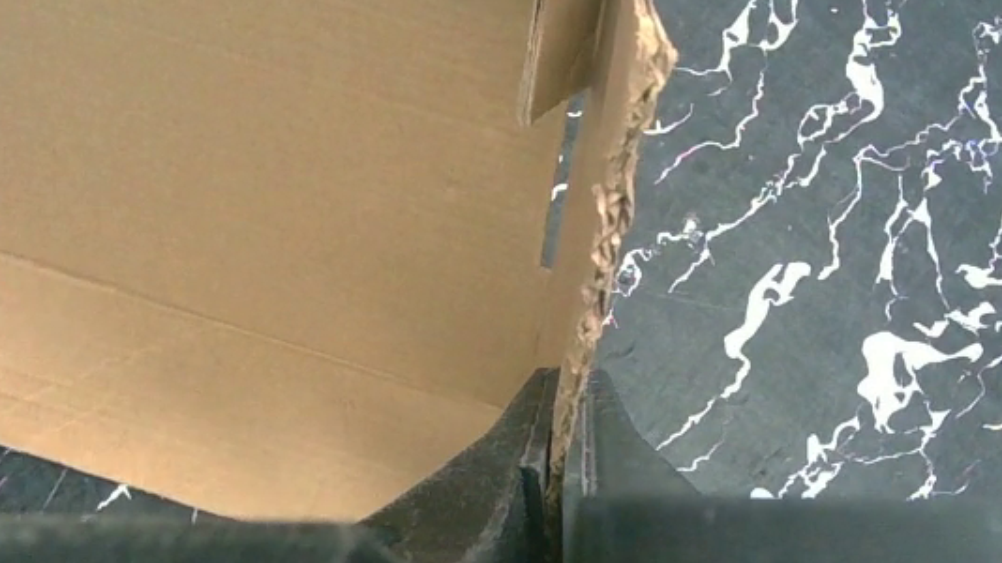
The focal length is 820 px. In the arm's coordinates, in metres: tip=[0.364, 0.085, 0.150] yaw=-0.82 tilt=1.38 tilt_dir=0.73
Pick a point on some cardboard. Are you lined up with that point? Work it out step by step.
Cardboard: at (182, 42)
Going straight down, the gripper lands at: (564, 386)
Error right in the picture ≈ -0.095 m
Error up in the picture ≈ 0.095 m
Picture right, in the arm's axes = (cos(yaw), sin(yaw)) = (cos(-0.82), sin(-0.82)) = (0.682, -0.731)
Picture up, in the arm's axes = (-sin(yaw), cos(yaw)) = (0.731, 0.682)
Move = error right * picture right + error up * picture up = -0.095 * (0.682, -0.731) + 0.095 * (0.731, 0.682) = (0.005, 0.134) m
Target = tip + move = (0.364, 0.085) + (0.005, 0.134) = (0.369, 0.219) m
Distance to move = sqrt(0.005^2 + 0.134^2) = 0.134 m
Lined up (within 0.02 m)? 0.134 >= 0.02, so no
